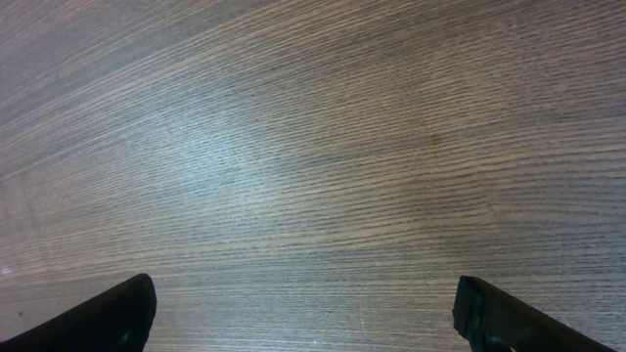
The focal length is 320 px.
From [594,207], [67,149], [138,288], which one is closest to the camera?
[138,288]

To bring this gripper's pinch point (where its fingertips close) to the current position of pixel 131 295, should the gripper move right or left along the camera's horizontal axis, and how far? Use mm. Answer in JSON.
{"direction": "left", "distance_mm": 46}

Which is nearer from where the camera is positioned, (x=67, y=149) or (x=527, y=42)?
(x=527, y=42)

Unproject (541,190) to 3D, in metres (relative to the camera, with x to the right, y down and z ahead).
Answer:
(0.111, 0.007, 0.151)

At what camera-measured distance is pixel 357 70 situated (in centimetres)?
17.6

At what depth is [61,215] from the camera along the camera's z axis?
272mm

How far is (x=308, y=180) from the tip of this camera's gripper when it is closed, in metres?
0.102

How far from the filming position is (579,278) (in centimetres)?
14.9

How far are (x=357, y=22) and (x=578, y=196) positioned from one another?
0.455 ft

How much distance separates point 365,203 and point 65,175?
0.253m

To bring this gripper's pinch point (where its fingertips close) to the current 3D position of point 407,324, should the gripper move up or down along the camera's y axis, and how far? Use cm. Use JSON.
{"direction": "down", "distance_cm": 5.0}

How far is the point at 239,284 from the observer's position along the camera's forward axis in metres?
0.215

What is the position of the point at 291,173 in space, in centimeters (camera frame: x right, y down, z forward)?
(-1.1, -0.1, 19.5)

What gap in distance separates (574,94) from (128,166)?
0.912 ft

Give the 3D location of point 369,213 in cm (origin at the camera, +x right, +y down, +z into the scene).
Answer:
(3.4, 2.2, 18.1)

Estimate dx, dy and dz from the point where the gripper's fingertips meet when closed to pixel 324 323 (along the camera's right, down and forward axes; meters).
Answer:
(0.009, 0.057, 0.102)

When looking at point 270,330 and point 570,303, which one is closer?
point 570,303

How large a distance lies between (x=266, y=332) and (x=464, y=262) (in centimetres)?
13.3

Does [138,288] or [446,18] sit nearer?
[138,288]

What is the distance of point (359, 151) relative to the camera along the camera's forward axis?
179 mm

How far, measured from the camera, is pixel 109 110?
24.2 cm

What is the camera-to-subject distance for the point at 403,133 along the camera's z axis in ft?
0.559

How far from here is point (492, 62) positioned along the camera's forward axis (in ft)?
0.503

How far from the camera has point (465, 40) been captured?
0.157 metres

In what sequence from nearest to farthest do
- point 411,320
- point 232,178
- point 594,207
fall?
point 594,207 → point 411,320 → point 232,178

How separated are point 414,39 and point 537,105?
0.220 ft

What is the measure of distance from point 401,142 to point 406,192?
27mm
